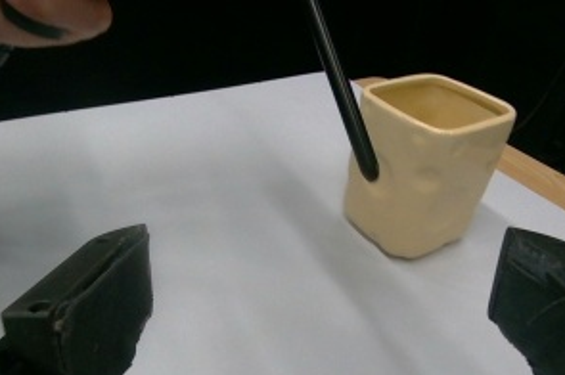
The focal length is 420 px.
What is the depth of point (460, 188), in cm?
27.8
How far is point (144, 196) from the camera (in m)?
0.366
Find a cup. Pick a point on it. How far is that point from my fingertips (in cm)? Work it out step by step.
Where the fingertips would meet: at (311, 261), depth ≈ 11.2 cm
Cup: at (428, 163), depth ≈ 25.3 cm
Ahead = object depth - fingertip depth = 25.3 - 11.2 = 14.1 cm
Right of the fingertips ≈ 8.2 cm
Down from the fingertips ≈ -4.9 cm
Total distance = √(ahead² + right² + down²) = √(14.1² + 8.2² + (-4.9)²) = 17.0 cm
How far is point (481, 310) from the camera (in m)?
0.282
